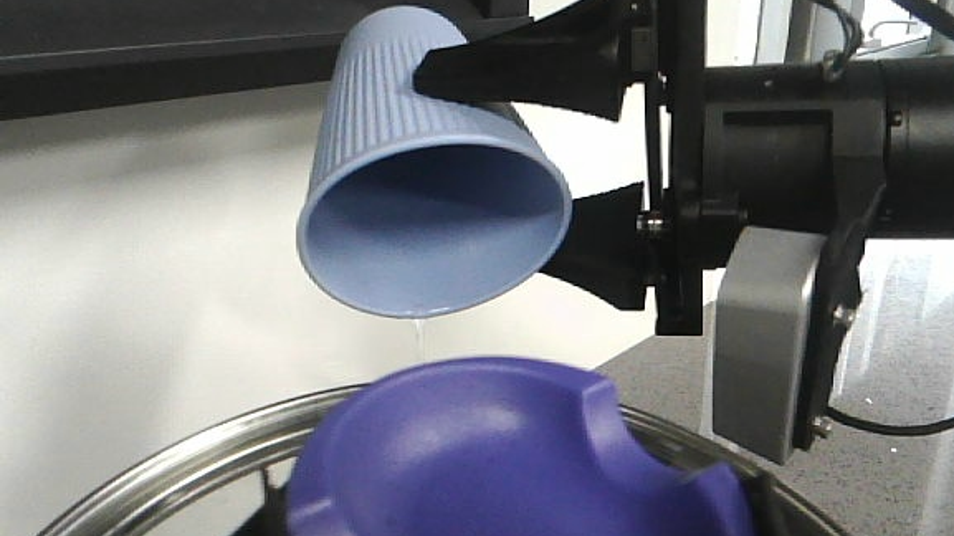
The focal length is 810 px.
In reality, the pale blue ribbed cup is 77 mm wide.
The pale blue ribbed cup is at a depth of 311 mm.
The purple curved lid is at a depth of 99 mm.
